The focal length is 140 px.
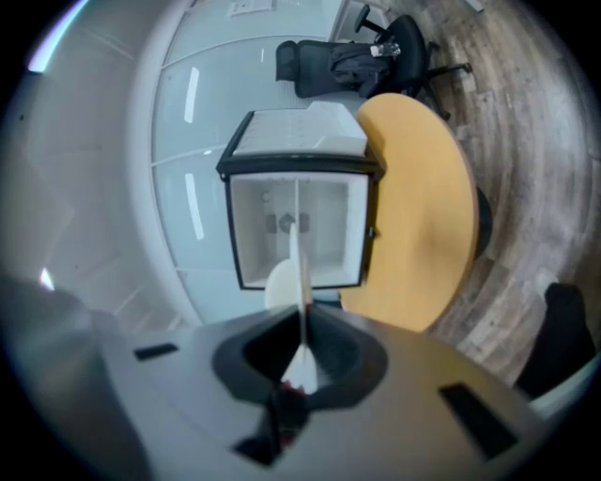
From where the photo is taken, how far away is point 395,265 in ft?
1.066

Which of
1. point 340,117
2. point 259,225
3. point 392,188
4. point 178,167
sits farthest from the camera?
point 178,167

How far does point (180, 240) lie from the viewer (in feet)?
3.568

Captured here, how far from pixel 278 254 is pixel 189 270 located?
120.8cm

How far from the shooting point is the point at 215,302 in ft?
4.418

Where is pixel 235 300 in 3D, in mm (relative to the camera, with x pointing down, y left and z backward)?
(662, 708, -1331)

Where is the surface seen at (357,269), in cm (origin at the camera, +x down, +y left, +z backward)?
(11.1, -18.9, -46.5)

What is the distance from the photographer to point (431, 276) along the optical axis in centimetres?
21.0

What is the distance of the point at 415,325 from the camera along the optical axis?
23.0 centimetres

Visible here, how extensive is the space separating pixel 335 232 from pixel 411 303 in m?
0.418

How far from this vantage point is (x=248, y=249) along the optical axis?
494 millimetres

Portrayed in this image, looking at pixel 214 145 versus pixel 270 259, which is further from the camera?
pixel 214 145

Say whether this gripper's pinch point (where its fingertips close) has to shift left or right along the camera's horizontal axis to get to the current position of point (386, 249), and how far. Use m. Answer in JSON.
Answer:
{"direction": "right", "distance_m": 0.245}

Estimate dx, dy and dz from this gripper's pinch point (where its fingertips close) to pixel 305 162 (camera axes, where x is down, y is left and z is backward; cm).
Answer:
(-23.9, -1.4, -22.5)

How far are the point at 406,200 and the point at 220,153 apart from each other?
1.141 m

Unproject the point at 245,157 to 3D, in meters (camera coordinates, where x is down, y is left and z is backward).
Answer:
(-0.203, 0.145, -0.318)

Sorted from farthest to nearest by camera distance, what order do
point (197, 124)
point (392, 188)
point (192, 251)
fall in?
1. point (192, 251)
2. point (197, 124)
3. point (392, 188)

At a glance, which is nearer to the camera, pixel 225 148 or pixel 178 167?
pixel 225 148

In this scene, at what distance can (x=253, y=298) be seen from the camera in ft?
4.335

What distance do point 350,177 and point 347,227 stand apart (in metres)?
0.205

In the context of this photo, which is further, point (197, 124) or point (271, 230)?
point (197, 124)

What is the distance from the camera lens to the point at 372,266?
445 mm

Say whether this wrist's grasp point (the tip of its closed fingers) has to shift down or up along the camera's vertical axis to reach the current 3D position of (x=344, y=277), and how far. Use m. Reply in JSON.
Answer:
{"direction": "down", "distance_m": 0.096}

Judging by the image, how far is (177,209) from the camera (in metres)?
0.986

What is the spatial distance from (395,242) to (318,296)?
111.2cm

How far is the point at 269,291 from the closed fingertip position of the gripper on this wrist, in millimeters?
42

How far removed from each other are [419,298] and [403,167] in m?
0.299
